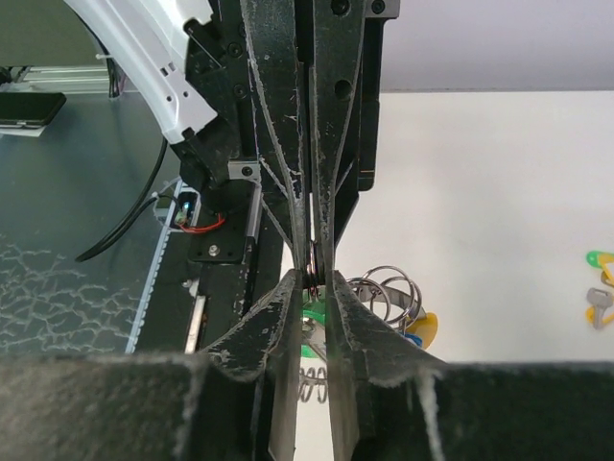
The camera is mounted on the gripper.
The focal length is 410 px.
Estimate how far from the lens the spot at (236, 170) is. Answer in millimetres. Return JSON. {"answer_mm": 228}
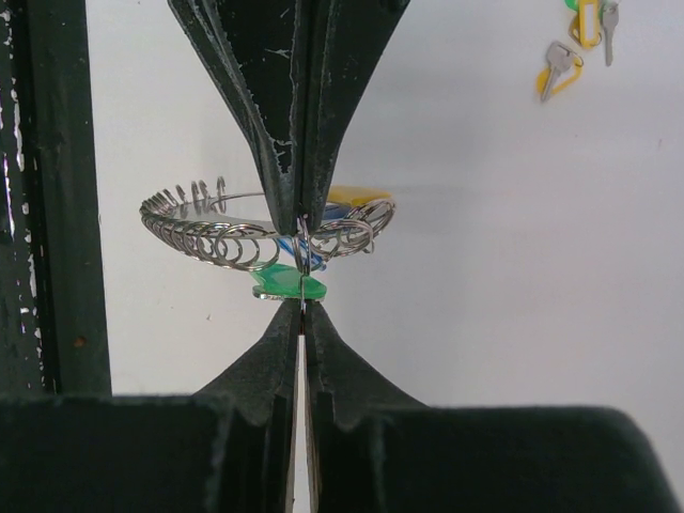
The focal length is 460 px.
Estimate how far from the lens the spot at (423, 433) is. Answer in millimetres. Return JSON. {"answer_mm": 32}
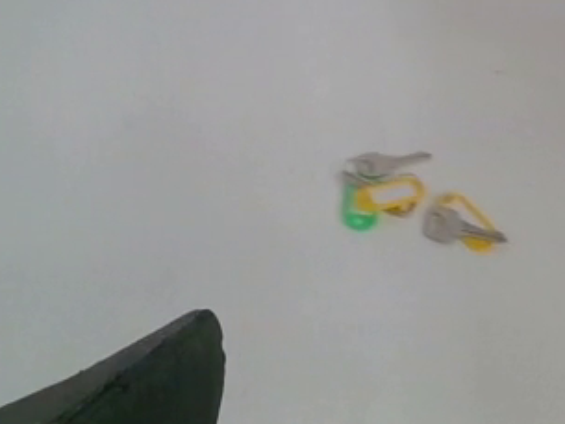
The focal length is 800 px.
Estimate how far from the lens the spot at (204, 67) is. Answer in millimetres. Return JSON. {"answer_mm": 618}
